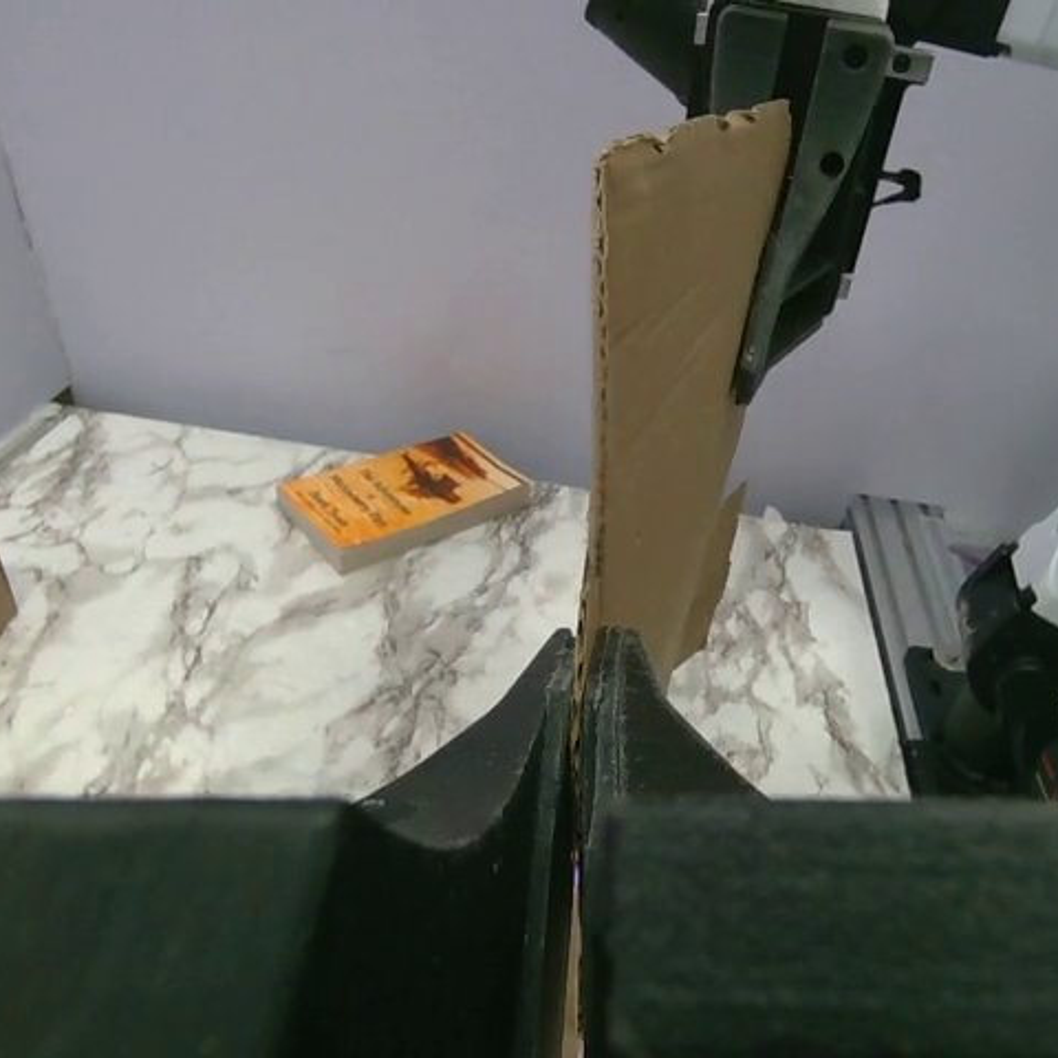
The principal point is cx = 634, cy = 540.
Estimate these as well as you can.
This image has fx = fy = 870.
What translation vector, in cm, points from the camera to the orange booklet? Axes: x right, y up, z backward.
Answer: (-19.4, 2.8, -68.5)
